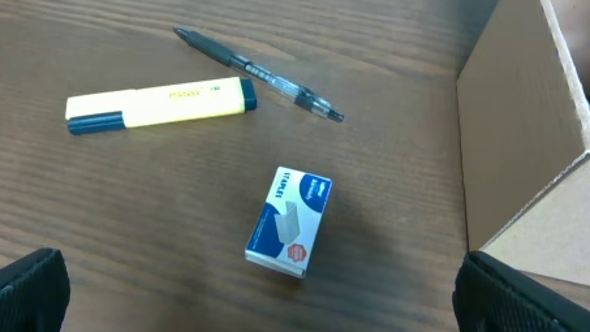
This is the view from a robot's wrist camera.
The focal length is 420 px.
The real width of the highlighter is roughly 2.2 centimetres.
Measured end to end, the highlighter is approximately 11.6 centimetres.
Looking through the camera, the pen is about 27.9 centimetres away.
The distance from the camera to the highlighter is 26.2 centimetres.
